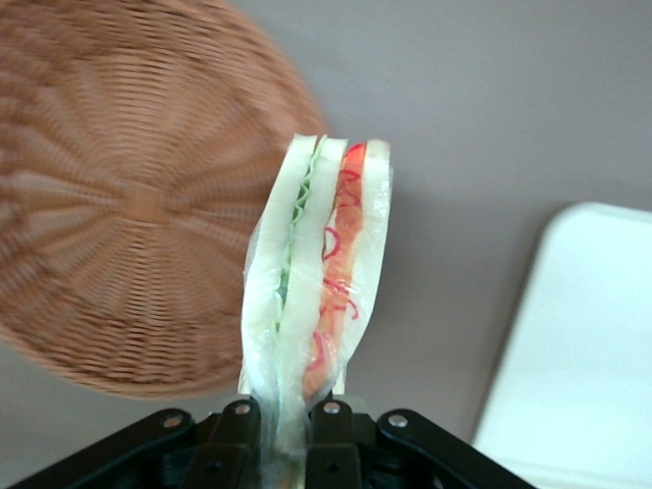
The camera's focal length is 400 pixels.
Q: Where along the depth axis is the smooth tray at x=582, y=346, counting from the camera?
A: 33.4 cm
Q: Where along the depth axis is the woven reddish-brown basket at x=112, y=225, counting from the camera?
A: 30.9 cm
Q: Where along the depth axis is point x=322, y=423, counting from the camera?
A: 10.9 cm
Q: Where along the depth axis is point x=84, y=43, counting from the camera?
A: 26.7 cm
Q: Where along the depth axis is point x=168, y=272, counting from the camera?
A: 31.9 cm
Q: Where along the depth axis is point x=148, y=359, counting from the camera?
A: 31.7 cm
